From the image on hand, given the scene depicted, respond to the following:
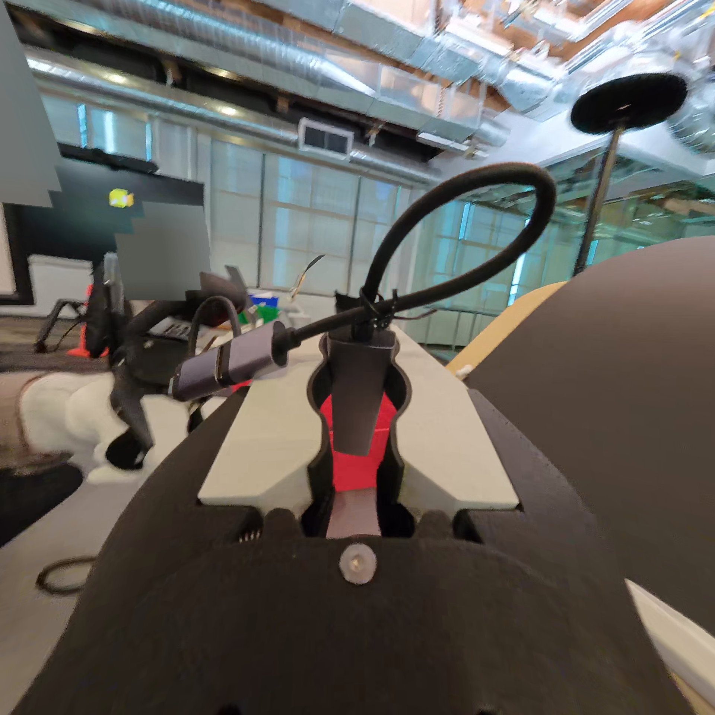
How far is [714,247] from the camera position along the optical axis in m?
0.28

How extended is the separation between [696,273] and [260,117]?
15.766 feet

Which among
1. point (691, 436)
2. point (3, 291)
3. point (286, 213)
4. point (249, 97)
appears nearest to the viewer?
point (691, 436)

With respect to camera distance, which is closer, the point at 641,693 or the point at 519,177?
the point at 641,693

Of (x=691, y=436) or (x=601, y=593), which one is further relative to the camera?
(x=691, y=436)

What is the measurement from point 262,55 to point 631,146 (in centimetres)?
315.8

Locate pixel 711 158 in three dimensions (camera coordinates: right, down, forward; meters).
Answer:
(3.244, -1.829, 2.752)

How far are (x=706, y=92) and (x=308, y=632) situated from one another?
12.919 ft

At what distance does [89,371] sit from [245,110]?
11.387 ft

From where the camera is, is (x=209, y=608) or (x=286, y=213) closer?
(x=209, y=608)

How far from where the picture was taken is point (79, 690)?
0.04 m

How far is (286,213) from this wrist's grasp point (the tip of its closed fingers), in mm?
5363

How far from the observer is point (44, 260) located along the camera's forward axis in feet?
11.11

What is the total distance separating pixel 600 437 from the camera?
7.39 inches

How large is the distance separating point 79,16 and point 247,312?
3.08m

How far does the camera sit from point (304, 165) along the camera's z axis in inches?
186.37

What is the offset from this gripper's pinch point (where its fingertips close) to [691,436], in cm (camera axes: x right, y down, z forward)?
(18.2, 5.8, 1.1)

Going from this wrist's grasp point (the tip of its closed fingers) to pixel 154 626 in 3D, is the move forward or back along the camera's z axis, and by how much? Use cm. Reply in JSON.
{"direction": "back", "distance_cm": 11.0}

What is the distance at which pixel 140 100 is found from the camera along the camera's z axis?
3.43 m

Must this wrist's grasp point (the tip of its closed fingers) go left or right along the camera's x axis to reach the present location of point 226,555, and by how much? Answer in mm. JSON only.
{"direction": "left", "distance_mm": 22}

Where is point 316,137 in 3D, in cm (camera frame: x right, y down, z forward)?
(-53.7, -286.3, 391.2)

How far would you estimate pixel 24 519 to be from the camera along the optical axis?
1.029 ft

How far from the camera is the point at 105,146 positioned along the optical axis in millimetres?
3913

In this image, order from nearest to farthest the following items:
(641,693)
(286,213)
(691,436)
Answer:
(641,693) < (691,436) < (286,213)

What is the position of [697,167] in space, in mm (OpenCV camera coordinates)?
(3120, -1745, 2754)

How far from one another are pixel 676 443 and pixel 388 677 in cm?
21.2

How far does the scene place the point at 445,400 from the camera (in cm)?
9.0
